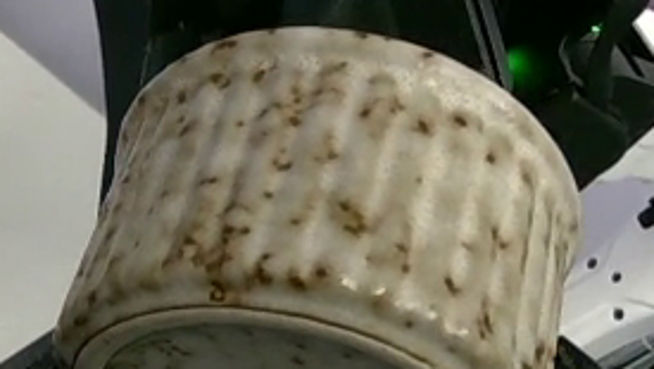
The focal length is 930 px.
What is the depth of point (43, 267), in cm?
65.6
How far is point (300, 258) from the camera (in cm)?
10.0
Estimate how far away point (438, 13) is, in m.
0.190
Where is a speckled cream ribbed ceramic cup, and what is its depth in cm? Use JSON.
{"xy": [305, 327], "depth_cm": 9.9}
